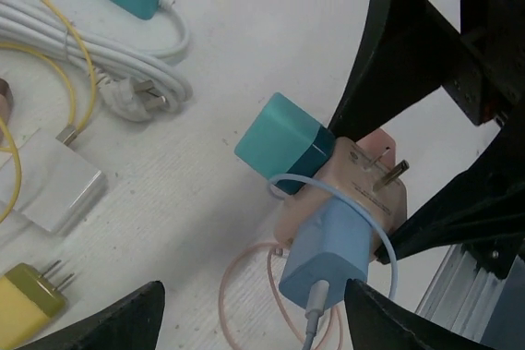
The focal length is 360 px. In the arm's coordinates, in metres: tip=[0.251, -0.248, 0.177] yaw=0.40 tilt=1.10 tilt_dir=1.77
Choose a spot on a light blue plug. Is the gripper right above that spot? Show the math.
Light blue plug: at (329, 249)
Spot straight below the gripper: (190, 294)
Offset right in the image ≈ 0.028 m
Offset up in the image ≈ 0.014 m
Image right, in the arm's axes = (cos(yaw), sin(yaw)) = (cos(0.40), sin(0.40)) = (0.921, 0.389)
Image up, in the arm's axes = (-sin(yaw), cos(yaw)) = (-0.389, 0.921)
Move = offset right · image right + offset up · image up = 0.028 · (0.921, 0.389) + 0.014 · (-0.389, 0.921) = (0.020, 0.024) m
Target = tip + move = (0.251, -0.248) + (0.020, 0.024) = (0.271, -0.224) m
Length of the move = √(0.020² + 0.024²) = 0.031 m
Lined up (within 0.02 m)? 0.031 ≥ 0.02, so no
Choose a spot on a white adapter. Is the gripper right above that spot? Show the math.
White adapter: at (53, 179)
Spot straight below the gripper: (190, 294)
Offset right in the image ≈ -0.105 m
Offset up in the image ≈ 0.076 m
Image right, in the arm's axes = (cos(yaw), sin(yaw)) = (cos(0.40), sin(0.40)) = (0.921, 0.389)
Image up, in the arm's axes = (-sin(yaw), cos(yaw)) = (-0.389, 0.921)
Move = offset right · image right + offset up · image up = -0.105 · (0.921, 0.389) + 0.076 · (-0.389, 0.921) = (-0.126, 0.029) m
Target = tip + move = (0.251, -0.248) + (-0.126, 0.029) = (0.125, -0.219) m
Length of the move = √((-0.126)² + 0.029²) = 0.129 m
Lined up (within 0.02 m)? 0.129 ≥ 0.02, so no
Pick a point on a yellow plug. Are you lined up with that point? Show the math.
Yellow plug: at (11, 306)
Spot straight below the gripper: (190, 294)
Offset right in the image ≈ -0.119 m
Offset up in the image ≈ -0.011 m
Image right, in the arm's axes = (cos(yaw), sin(yaw)) = (cos(0.40), sin(0.40)) = (0.921, 0.389)
Image up, in the arm's axes = (-sin(yaw), cos(yaw)) = (-0.389, 0.921)
Move = offset right · image right + offset up · image up = -0.119 · (0.921, 0.389) + (-0.011) · (-0.389, 0.921) = (-0.105, -0.056) m
Target = tip + move = (0.251, -0.248) + (-0.105, -0.056) = (0.146, -0.304) m
Length of the move = √((-0.105)² + (-0.056)²) = 0.119 m
Lined up (within 0.02 m)? 0.119 ≥ 0.02, so no
